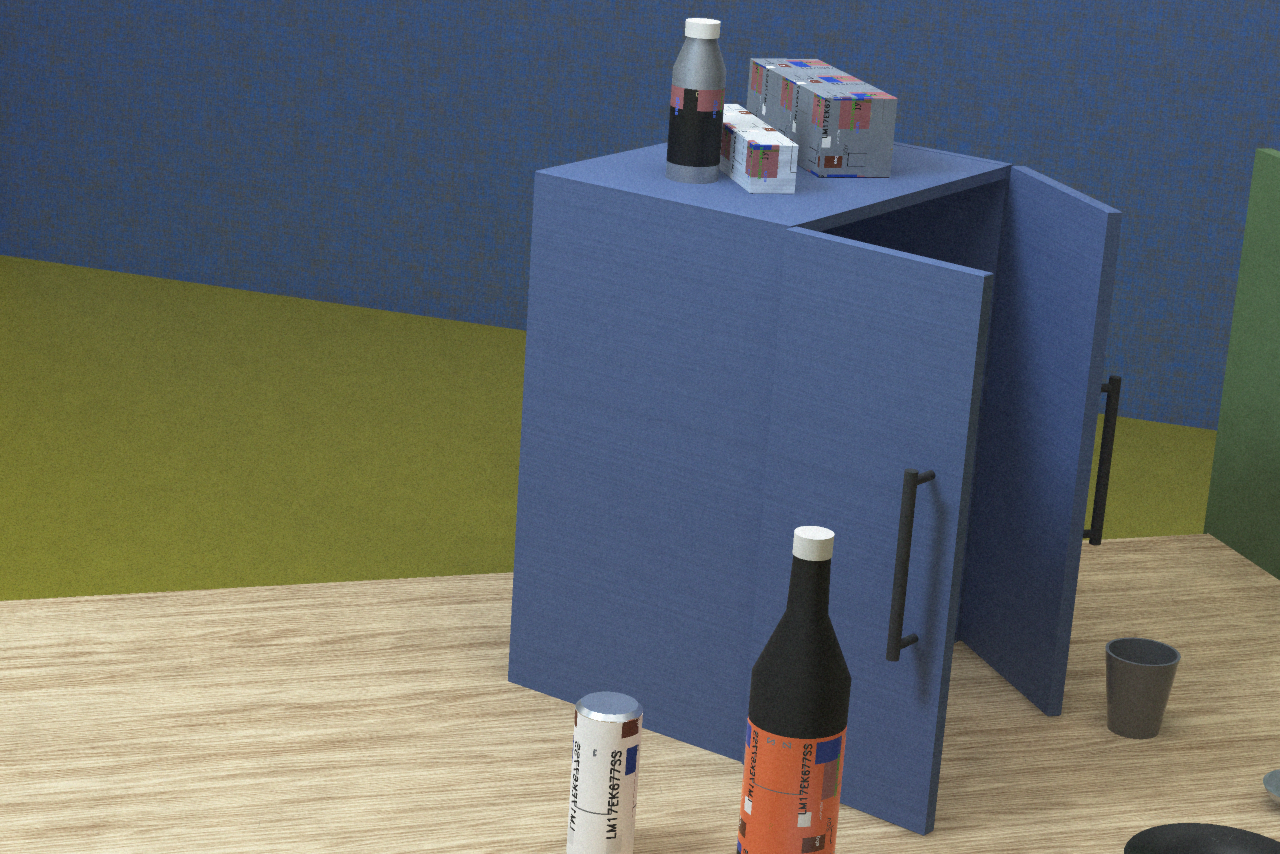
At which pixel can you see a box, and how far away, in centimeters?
(825, 116), 229.9 centimeters

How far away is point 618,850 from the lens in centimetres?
204.7

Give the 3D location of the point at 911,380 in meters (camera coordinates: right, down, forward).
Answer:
(0.215, -0.037, 2.064)

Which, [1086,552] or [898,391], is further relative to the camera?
[1086,552]

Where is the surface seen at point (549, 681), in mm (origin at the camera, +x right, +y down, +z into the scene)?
(-83, 232, 2374)

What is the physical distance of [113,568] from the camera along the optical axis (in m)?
4.28

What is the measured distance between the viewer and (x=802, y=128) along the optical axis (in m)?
2.35

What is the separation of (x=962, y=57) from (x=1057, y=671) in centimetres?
317.8

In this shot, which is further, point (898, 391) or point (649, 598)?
point (649, 598)

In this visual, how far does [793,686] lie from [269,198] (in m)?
4.18

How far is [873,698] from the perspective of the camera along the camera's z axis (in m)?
2.15

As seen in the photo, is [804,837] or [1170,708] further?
[1170,708]

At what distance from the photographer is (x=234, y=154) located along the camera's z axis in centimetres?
594.1

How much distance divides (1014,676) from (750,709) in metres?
0.55

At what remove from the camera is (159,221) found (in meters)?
6.04

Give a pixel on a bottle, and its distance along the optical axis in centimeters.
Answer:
(797, 718), 194.8 centimeters

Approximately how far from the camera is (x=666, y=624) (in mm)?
2282

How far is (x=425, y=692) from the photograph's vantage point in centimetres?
236.6

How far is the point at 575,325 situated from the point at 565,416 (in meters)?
0.09
